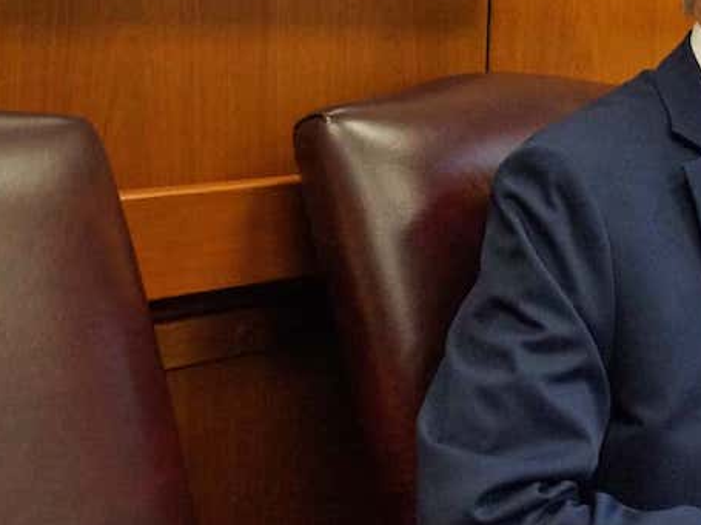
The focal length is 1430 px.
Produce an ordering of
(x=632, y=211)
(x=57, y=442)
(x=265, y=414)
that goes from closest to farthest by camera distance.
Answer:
(x=57, y=442) → (x=632, y=211) → (x=265, y=414)

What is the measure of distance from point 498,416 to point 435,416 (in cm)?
7

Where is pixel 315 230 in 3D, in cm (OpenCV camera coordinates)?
(-4, -3, 151)

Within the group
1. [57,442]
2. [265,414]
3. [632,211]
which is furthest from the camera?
[265,414]

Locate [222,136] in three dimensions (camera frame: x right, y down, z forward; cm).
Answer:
(-14, -14, 165)

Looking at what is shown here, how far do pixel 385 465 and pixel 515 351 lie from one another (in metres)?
0.23

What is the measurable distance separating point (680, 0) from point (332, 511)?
104 centimetres

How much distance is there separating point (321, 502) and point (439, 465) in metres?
0.54

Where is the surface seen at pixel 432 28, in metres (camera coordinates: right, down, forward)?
(0.11, -0.31, 1.86)

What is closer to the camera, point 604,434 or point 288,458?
point 604,434

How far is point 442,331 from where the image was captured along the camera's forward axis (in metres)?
1.48

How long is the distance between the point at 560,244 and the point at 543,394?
0.16 meters

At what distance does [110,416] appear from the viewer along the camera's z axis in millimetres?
1223

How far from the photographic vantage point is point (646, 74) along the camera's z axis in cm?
158

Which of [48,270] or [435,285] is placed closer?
[48,270]

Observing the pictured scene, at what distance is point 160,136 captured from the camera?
1.59m

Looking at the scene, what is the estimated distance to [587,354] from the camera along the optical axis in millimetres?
1341

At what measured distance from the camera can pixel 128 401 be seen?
1.24 metres

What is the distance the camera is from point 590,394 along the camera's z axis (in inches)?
53.1

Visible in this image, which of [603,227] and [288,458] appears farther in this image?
[288,458]

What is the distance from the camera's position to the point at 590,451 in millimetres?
1319

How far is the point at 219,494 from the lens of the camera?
5.60ft

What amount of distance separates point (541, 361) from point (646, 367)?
145 mm
